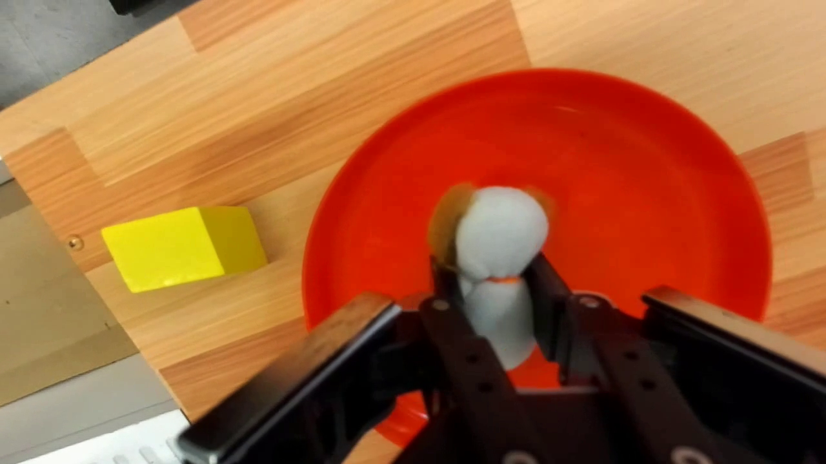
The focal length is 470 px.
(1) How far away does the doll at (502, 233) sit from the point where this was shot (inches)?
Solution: 6.1 inches
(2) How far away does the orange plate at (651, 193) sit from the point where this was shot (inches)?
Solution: 7.5 inches
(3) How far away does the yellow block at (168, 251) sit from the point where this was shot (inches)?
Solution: 7.1 inches
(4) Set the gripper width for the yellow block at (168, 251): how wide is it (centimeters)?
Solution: 2.9 centimeters
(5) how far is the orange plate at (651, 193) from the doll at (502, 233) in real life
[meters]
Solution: 0.077 meters
